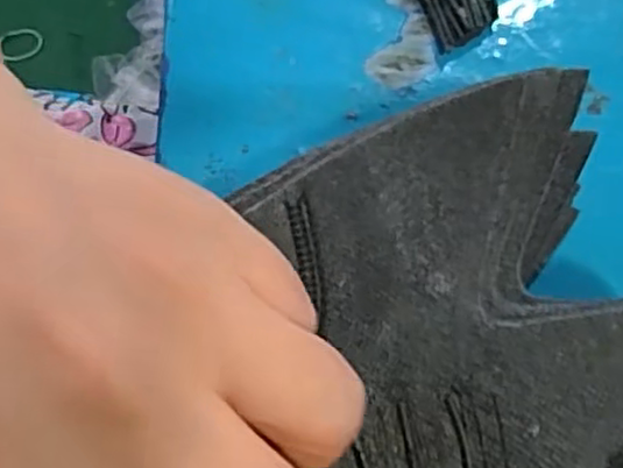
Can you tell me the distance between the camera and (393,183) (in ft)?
0.648

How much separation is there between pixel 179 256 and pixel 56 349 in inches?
1.11

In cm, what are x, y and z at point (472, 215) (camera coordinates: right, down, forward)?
(4.0, -0.5, 19.5)

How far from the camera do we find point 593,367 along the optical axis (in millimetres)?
185

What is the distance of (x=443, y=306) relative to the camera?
191 millimetres

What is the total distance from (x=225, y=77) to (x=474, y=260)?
0.115m

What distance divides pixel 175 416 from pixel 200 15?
0.170 meters

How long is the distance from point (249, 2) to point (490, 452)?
0.168 metres

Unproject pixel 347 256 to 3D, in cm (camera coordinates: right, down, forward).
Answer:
(0.9, 0.5, 19.5)

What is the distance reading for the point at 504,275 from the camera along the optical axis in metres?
0.199

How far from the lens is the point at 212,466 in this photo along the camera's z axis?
14.0 centimetres

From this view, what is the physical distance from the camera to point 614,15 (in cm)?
26.2

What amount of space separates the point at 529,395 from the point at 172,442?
89mm

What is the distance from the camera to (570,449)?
0.602 ft

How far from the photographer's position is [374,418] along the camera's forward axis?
0.189 m

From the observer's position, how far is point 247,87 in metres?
0.262

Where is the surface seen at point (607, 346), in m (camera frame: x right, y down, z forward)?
(0.069, 0.026, 0.185)

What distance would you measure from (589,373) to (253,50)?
0.495ft
